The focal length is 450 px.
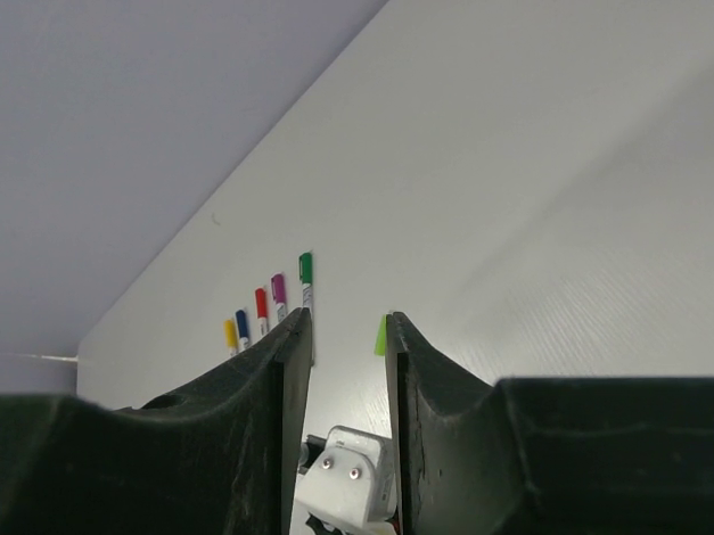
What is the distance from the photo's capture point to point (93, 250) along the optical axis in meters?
0.77

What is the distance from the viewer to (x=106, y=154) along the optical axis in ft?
2.10

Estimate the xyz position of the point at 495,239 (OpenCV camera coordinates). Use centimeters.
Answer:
(12.7, -2.6, 40.8)

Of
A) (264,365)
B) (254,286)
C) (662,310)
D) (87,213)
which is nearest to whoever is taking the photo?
(264,365)

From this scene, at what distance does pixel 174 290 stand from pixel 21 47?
0.38m

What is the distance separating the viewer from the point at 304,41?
0.61 metres

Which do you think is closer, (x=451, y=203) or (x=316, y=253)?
(x=451, y=203)

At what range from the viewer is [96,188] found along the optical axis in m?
0.68

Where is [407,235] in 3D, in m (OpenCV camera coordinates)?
(0.053, -0.034, 0.474)

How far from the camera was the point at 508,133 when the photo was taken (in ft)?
1.41

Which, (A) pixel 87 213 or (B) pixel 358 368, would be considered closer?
(B) pixel 358 368

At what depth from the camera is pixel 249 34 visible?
57.8 centimetres

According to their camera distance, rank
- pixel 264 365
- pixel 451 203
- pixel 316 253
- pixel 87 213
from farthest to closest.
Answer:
pixel 87 213
pixel 316 253
pixel 451 203
pixel 264 365

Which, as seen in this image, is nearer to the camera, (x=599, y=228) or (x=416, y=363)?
(x=416, y=363)

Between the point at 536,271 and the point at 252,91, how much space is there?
1.563 ft

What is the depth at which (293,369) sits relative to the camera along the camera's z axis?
0.362ft

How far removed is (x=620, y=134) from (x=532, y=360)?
200 mm

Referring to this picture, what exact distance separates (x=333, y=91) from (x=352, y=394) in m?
0.41

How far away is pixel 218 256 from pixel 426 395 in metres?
0.66

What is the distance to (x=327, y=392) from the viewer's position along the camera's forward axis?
1.586 ft

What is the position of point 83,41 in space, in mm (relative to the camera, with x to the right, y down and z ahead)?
(-318, -263, 520)

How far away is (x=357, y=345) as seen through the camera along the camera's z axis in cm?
47.6

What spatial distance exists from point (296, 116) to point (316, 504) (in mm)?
551
